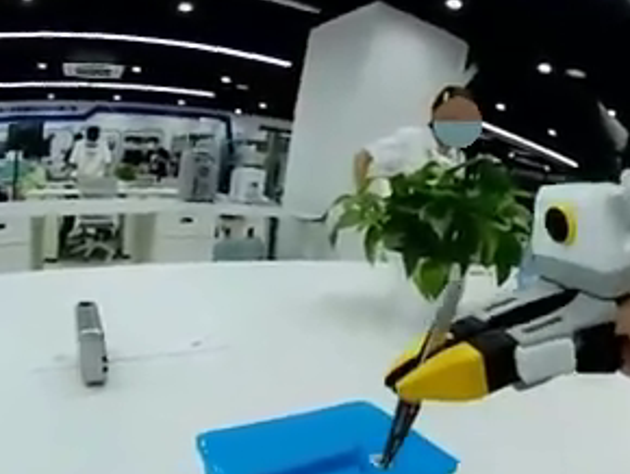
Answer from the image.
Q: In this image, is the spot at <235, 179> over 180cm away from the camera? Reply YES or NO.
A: YES
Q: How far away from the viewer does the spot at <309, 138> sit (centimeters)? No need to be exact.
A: ~357cm
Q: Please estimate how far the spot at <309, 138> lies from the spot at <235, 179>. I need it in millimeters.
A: ~651mm
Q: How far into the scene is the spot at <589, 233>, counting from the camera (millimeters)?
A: ~221mm
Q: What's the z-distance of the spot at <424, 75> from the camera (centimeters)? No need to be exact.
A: ~315cm
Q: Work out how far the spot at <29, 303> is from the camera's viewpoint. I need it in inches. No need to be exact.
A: ~29in
